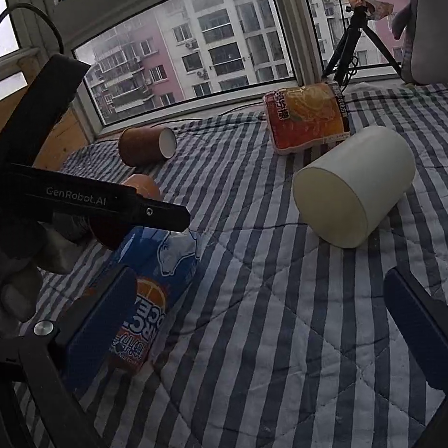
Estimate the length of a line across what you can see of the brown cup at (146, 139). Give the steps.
Actual size: about 6.2 cm
Endpoints: (145, 126), (149, 163)
Apparent size = sqrt((149 - 145)^2 + (163 - 126)^2) = 37 px
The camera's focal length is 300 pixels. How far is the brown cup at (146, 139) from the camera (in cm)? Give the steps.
Depth = focal length * actual size / apparent size = 300 * 6.2 / 37 = 50.3 cm
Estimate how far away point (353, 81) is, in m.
0.608
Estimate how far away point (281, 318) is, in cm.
18.9
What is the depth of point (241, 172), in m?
0.379
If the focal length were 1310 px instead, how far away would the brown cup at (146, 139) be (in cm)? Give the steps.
Depth = focal length * actual size / apparent size = 1310 * 6.2 / 37 = 219.5 cm
